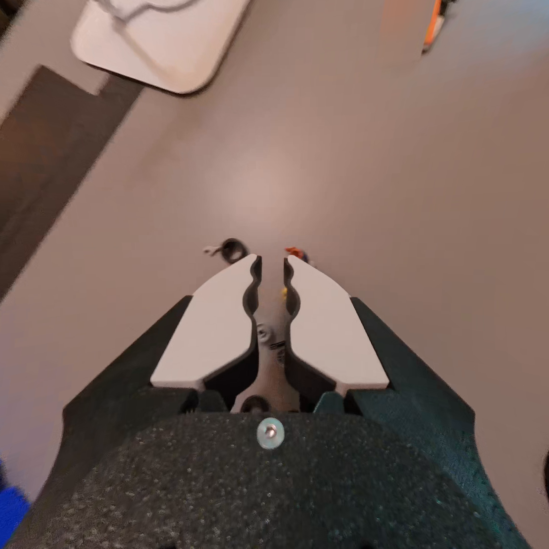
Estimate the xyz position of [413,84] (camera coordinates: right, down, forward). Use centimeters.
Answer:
(11.0, -15.1, 18.3)

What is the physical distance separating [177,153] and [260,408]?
0.23 m

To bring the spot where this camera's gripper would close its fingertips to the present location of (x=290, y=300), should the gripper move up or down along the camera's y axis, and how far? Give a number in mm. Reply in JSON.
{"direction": "down", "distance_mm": 21}

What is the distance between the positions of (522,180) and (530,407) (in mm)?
154

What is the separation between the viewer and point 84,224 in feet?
0.73

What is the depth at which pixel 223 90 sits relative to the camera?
8.29 inches

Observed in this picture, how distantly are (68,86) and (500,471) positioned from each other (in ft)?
1.62

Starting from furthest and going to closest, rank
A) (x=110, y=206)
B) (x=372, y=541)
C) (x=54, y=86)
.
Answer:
(x=54, y=86), (x=110, y=206), (x=372, y=541)

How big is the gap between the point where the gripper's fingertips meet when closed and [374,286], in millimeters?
84

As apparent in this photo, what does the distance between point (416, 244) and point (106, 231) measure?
0.882 ft

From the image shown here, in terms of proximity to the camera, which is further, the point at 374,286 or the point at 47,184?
the point at 47,184

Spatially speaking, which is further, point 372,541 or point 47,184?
point 47,184

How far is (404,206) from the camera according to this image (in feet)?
0.58

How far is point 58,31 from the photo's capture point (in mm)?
250

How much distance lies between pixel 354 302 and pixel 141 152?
0.787 feet

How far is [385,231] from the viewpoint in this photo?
0.578ft

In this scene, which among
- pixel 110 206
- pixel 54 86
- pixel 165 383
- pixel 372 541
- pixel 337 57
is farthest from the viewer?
pixel 54 86

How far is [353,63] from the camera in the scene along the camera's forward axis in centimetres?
19.2

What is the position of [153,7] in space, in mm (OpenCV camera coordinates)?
(-118, -261, 225)

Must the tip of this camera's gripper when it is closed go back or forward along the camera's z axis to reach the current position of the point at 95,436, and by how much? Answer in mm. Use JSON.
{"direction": "back", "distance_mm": 92}

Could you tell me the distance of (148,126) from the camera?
0.22 metres

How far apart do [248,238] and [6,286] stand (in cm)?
25.1

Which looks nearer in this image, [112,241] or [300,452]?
[300,452]

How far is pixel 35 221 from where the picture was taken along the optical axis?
23.2cm

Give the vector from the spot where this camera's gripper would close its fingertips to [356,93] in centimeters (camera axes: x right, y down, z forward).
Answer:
(6.9, -14.0, 4.6)

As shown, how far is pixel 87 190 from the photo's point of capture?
225mm

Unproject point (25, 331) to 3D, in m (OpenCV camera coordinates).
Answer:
(-0.239, 0.055, 0.221)
